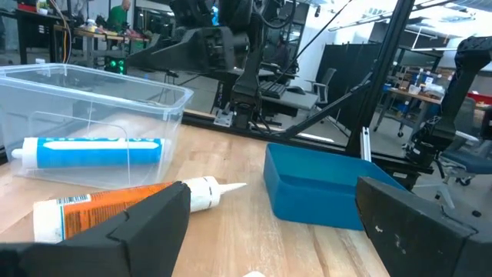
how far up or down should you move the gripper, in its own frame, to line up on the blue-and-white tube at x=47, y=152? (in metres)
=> Down: 0.077 metres.
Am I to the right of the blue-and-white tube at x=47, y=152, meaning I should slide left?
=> Yes.
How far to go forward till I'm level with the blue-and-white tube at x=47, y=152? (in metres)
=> 0.217 metres.
